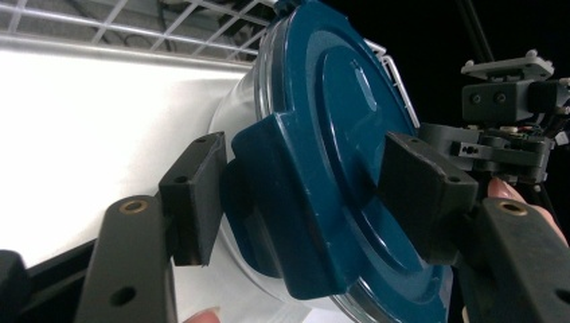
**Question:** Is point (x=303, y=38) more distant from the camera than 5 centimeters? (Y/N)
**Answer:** Y

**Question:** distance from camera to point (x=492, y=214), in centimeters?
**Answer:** 6.1 centimeters

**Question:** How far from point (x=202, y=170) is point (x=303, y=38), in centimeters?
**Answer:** 5.9 centimeters

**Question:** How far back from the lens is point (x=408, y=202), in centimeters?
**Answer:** 8.5 centimeters

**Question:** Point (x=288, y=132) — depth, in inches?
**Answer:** 3.0 inches

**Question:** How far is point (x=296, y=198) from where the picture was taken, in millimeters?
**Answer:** 76 millimeters

